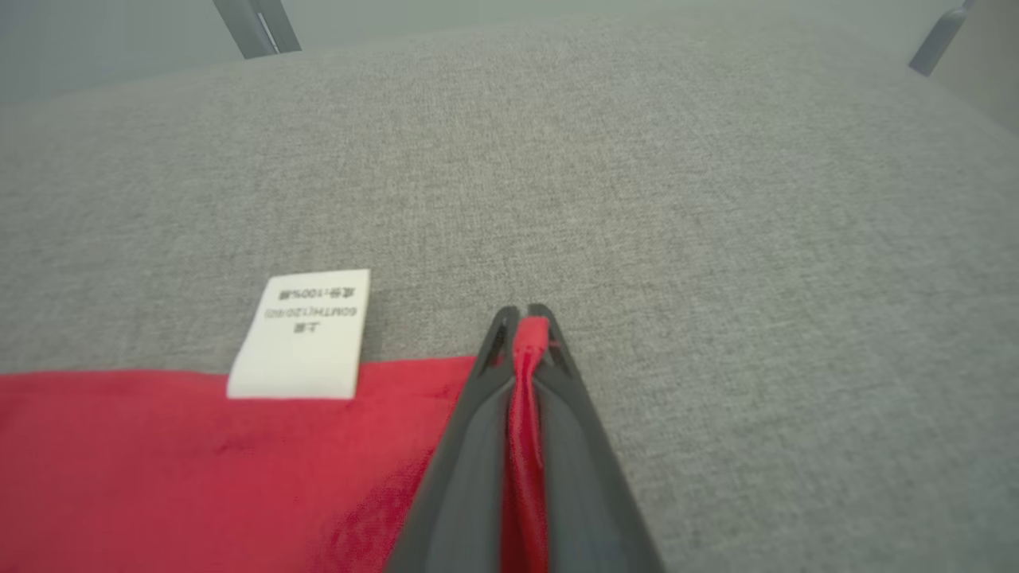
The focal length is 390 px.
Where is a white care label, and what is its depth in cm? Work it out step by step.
Pixel: (306, 335)
Opposite edges: (298, 398), (299, 273)
Apparent size = sqrt((299 - 298)^2 + (398 - 273)^2) = 125 px
Real size ≈ 3.1 cm
Depth = focal length * real size / apparent size = 390 * 3.1 / 125 = 9.7 cm
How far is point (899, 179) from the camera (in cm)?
13.7
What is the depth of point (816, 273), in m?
0.112
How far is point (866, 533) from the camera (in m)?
0.075
